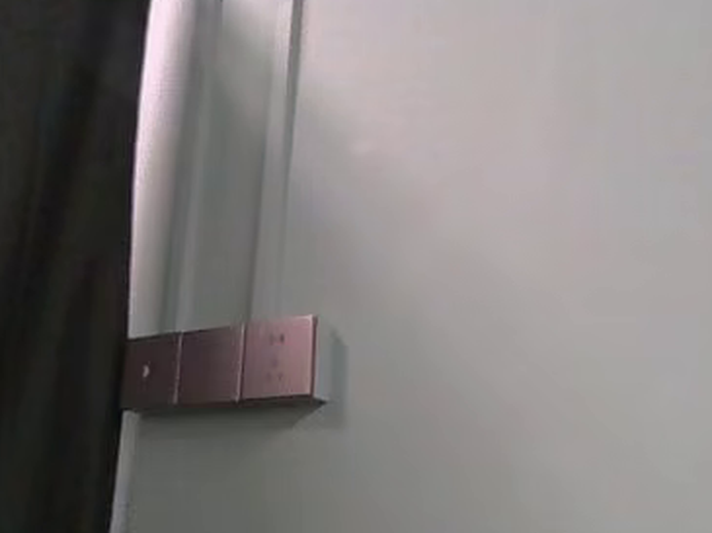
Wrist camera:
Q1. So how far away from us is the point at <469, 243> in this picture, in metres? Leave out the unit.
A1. 0.772

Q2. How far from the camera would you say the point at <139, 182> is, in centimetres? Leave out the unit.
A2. 101.9

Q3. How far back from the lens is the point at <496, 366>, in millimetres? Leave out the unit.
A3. 721

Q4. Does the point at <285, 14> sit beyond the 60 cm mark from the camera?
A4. Yes

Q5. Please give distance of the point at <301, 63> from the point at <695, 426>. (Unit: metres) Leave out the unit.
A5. 0.608

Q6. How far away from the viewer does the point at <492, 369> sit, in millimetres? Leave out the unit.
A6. 721

